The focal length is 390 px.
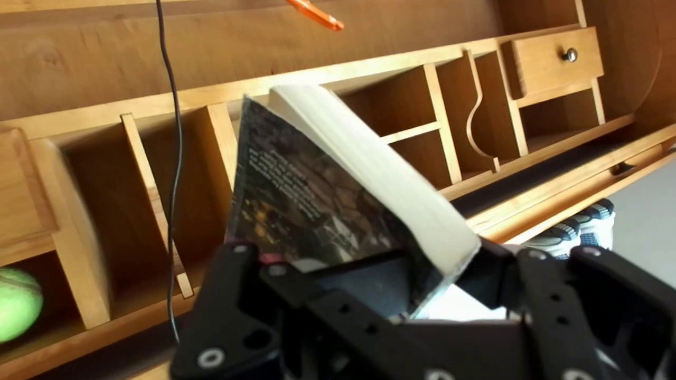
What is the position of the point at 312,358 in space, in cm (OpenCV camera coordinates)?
(-0.7, 4.1, 9.5)

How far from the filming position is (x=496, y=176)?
53.1 centimetres

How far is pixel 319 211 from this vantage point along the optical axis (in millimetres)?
164

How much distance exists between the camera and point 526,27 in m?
0.700

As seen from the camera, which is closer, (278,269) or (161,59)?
(278,269)

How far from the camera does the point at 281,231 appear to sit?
17.9 cm

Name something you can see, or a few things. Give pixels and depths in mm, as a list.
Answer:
- blue book (301, 201): 168 mm
- shelf (443, 132): 493 mm

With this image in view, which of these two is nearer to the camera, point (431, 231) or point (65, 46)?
point (431, 231)

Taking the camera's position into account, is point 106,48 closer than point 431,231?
No

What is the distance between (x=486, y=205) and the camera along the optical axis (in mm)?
491

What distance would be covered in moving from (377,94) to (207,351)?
1.720ft

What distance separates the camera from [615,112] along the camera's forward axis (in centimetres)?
70.3

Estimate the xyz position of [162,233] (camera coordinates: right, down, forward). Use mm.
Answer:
(-169, 39, 367)

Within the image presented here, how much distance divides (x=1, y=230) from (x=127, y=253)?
0.558 feet

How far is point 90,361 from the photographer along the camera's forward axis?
11.99 inches

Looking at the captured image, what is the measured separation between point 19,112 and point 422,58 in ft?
1.477

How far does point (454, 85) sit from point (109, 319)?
1.579 feet

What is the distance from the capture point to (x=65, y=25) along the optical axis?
422 millimetres
